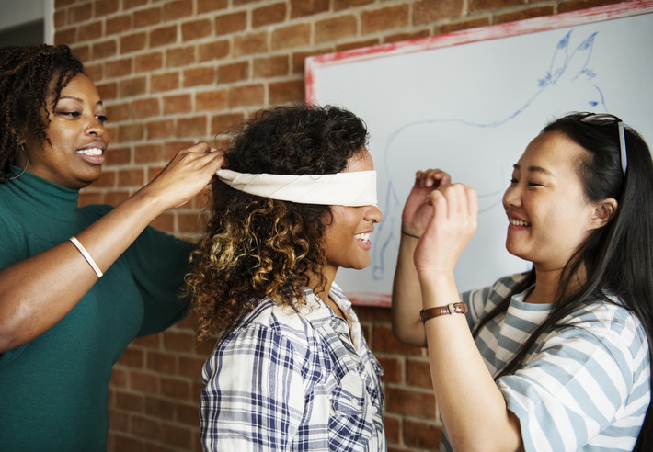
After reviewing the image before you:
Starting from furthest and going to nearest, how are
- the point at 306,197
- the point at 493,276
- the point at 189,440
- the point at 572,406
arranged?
the point at 189,440 → the point at 493,276 → the point at 306,197 → the point at 572,406

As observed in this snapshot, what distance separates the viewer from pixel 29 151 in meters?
1.16

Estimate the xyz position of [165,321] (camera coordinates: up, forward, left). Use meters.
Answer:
(-0.32, 1.49, 0.55)

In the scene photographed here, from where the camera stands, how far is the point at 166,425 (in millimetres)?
2002

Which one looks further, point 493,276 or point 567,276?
point 493,276

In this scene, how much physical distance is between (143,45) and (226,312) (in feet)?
5.28

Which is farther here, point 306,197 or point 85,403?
point 85,403

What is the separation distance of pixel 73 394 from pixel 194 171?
0.66 m

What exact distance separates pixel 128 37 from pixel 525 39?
1744mm

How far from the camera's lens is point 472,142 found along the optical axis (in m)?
1.39

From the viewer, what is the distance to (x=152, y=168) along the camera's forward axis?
2025 mm

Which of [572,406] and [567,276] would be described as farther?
[567,276]

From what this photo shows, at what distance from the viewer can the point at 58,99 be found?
117 cm

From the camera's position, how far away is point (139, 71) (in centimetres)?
205

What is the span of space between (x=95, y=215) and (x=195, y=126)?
2.27 ft

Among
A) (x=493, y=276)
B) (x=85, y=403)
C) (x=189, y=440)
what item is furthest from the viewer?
(x=189, y=440)

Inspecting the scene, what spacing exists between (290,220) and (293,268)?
11 cm

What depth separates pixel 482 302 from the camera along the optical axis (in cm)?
128

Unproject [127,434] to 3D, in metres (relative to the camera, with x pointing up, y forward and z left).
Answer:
(-1.00, 2.12, 0.96)

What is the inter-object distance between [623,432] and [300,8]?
162cm

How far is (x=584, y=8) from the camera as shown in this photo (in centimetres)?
126

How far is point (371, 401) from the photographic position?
3.39 feet

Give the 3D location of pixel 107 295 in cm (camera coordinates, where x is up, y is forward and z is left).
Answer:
(-19, 122, 61)
